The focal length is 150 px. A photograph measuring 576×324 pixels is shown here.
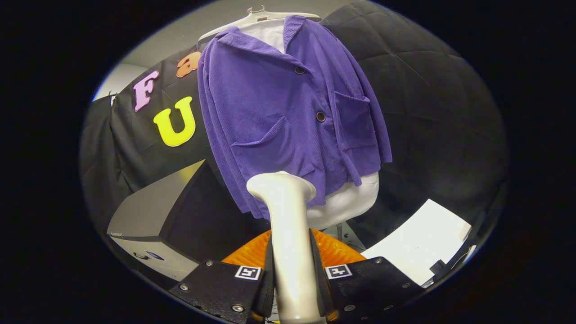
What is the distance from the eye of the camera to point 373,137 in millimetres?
310

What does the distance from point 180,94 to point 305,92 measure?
90.5 centimetres

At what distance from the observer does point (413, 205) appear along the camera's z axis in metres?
0.576

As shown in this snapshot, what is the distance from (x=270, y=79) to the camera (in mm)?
247

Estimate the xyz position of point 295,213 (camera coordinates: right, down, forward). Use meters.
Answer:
(0.004, 0.048, 0.129)

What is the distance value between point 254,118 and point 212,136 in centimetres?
10.9

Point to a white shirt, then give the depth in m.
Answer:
(347, 202), 0.359 m

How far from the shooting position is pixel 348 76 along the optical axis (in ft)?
0.844

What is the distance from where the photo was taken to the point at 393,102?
1.708 feet

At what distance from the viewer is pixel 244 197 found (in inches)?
13.45

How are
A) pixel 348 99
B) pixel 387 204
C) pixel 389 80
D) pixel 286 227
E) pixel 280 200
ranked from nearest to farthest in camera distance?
pixel 286 227
pixel 280 200
pixel 348 99
pixel 389 80
pixel 387 204

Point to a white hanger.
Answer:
(256,18)

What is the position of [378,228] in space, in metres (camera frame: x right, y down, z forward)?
(0.573, 0.463, 0.781)

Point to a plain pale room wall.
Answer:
(180, 31)

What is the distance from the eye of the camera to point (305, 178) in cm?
32.0

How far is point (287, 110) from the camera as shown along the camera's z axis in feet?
0.908

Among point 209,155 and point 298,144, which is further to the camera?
point 209,155

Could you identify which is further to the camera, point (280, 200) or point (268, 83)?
point (268, 83)

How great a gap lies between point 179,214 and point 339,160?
319 mm

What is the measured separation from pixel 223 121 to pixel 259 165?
0.129 m
